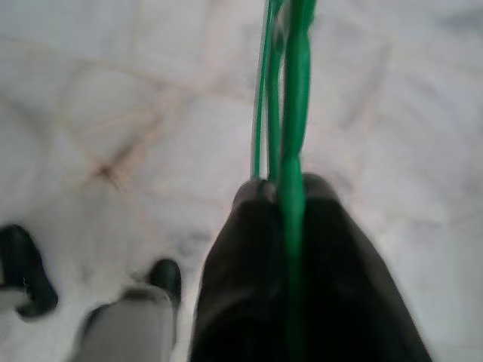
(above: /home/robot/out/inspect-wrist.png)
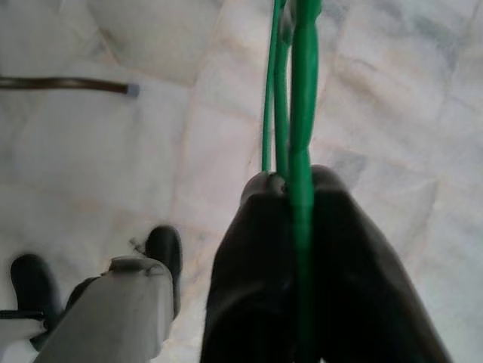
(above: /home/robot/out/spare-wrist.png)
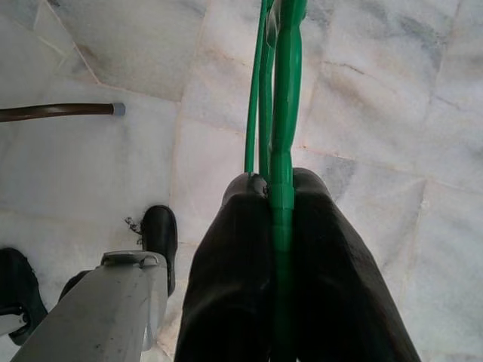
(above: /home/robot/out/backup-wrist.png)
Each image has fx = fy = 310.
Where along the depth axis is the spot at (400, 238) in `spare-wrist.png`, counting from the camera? 692 mm.
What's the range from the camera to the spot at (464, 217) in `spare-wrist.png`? 710 mm.
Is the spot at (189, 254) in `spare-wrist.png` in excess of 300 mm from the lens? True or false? True.
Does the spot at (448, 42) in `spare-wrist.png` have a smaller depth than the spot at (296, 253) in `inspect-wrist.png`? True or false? False.
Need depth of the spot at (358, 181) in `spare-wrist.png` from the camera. 682 mm.
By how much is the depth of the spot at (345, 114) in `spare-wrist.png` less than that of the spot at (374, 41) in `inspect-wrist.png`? 118 mm.
